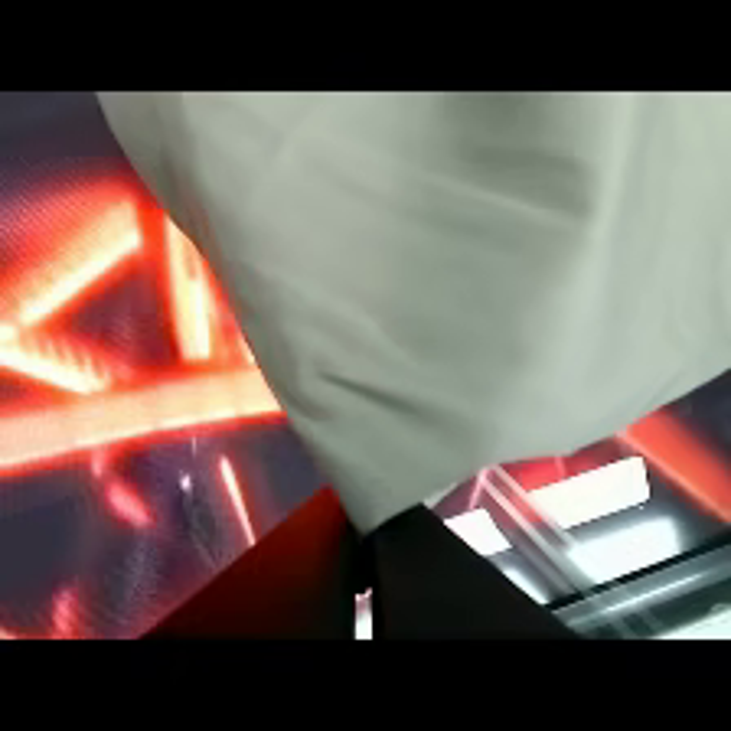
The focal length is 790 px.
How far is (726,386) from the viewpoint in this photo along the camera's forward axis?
24.1 cm

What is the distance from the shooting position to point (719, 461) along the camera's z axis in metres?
0.25
